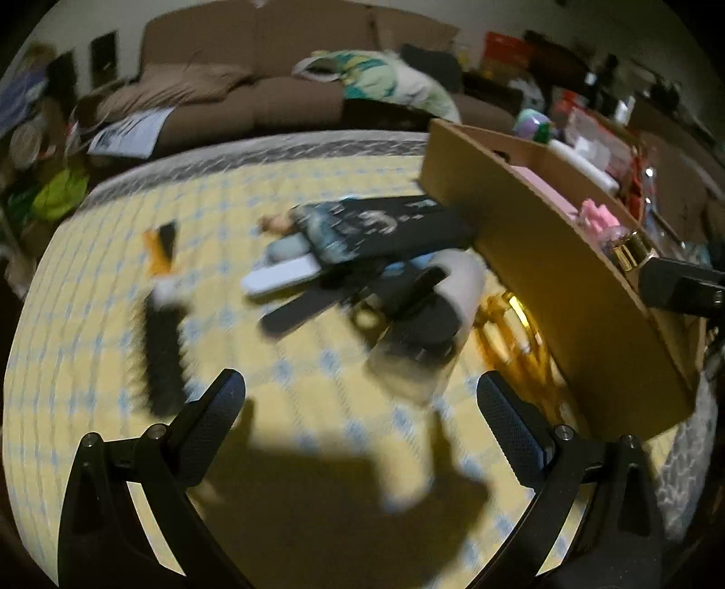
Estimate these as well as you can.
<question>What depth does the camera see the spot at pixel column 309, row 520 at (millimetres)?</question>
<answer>103</answer>
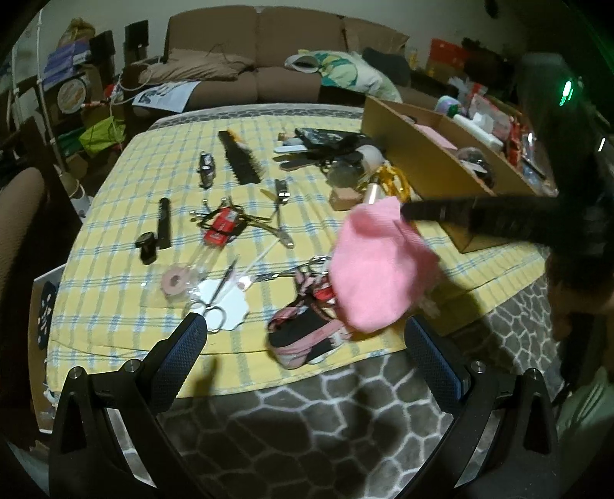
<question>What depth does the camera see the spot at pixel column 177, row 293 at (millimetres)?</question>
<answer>179</answer>
